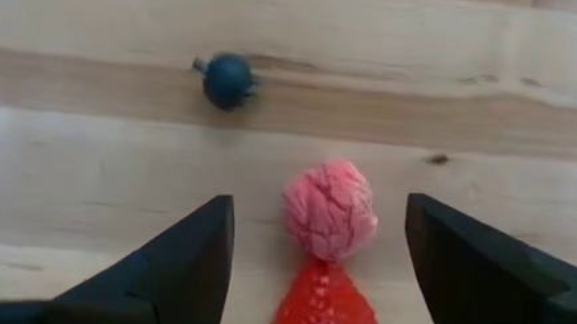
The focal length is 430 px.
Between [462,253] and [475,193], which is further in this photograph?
[475,193]

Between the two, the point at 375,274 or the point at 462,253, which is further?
the point at 375,274

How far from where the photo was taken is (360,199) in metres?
0.115

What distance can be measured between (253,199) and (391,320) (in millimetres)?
61

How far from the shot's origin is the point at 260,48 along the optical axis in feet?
0.415

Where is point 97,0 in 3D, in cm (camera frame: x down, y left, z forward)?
(-4.8, 5.6, 12.3)

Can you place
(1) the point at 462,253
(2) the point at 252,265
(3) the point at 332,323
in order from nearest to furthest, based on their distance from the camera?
1. (1) the point at 462,253
2. (3) the point at 332,323
3. (2) the point at 252,265

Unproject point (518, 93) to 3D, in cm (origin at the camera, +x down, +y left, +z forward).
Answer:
(-2.1, -6.9, 12.9)

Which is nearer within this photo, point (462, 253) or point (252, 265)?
point (462, 253)

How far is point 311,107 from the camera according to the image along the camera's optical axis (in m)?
0.130

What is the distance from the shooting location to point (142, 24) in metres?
0.125

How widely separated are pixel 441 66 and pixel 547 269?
0.075 metres

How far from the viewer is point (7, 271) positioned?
0.459 ft

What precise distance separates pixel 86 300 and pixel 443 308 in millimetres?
66

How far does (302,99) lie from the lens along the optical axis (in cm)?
13.0

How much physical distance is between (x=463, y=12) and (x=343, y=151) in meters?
0.054

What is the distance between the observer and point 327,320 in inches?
4.68

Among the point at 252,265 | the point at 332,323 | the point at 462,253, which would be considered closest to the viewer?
the point at 462,253

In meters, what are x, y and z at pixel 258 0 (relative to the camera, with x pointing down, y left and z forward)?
(-0.047, 0.009, 0.124)

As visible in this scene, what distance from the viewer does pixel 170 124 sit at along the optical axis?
131 mm

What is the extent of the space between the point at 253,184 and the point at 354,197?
35 millimetres

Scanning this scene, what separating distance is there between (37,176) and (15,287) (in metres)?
0.039

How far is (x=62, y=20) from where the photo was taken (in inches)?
4.90
